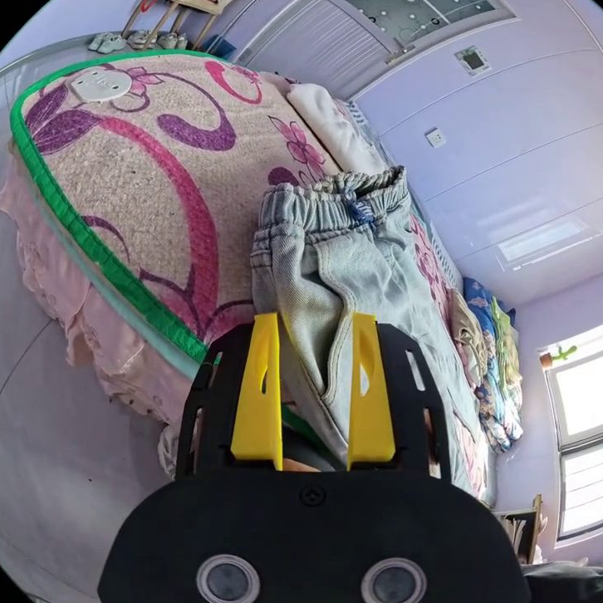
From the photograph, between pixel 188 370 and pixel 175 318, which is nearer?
pixel 175 318

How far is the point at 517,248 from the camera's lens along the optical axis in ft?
4.958

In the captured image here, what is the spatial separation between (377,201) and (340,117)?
413mm

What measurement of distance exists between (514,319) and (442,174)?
5.174ft

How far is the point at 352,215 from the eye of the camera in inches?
10.73

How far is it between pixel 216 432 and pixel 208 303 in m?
0.143

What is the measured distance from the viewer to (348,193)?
277 mm

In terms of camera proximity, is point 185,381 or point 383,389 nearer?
point 383,389

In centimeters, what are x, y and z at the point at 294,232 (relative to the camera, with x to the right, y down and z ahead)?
(-0.6, -5.5, 18.5)

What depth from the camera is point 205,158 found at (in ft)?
0.705

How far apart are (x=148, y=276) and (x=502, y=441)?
195.9cm

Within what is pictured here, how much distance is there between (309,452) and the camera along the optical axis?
0.808 feet

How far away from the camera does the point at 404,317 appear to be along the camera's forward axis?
37.0 cm

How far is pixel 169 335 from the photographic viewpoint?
17.9 cm

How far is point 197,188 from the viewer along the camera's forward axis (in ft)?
0.658

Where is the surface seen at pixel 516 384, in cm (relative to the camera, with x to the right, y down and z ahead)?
(145.5, 55.4, 109.1)

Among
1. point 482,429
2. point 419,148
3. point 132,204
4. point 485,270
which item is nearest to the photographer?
point 132,204

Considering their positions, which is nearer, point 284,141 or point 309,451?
point 309,451

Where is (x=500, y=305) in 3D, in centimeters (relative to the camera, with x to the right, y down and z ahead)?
(194.1, 1.2, 176.4)

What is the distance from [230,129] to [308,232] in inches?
8.05

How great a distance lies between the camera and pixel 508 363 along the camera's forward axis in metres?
1.183

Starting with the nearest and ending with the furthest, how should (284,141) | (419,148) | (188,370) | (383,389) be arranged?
1. (383,389)
2. (188,370)
3. (284,141)
4. (419,148)

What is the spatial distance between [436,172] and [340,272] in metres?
1.868
